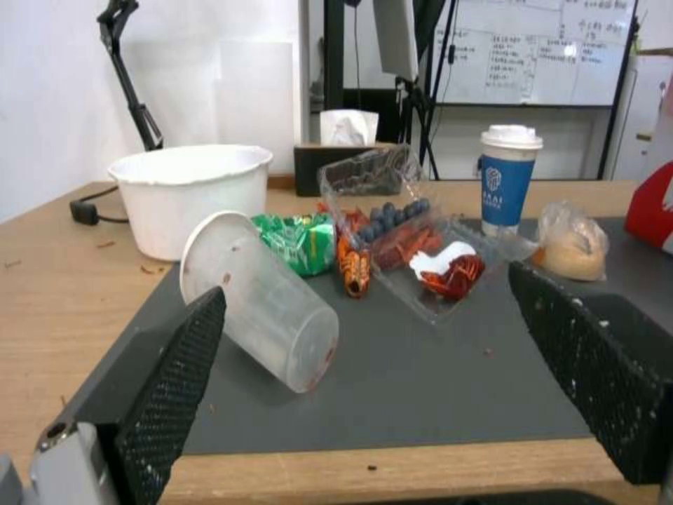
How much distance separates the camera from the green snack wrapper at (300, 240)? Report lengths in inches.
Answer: Estimated at 16.5 inches.
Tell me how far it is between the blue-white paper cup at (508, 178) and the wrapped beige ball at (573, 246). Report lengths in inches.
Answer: It comes to 4.9 inches.
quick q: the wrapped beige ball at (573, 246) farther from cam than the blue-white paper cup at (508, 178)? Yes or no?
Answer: no
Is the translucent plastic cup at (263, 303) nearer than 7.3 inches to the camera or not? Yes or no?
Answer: no
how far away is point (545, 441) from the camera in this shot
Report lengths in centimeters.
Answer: It's 24.0 centimeters away.
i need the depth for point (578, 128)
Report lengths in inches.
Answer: Maybe 109.1 inches.
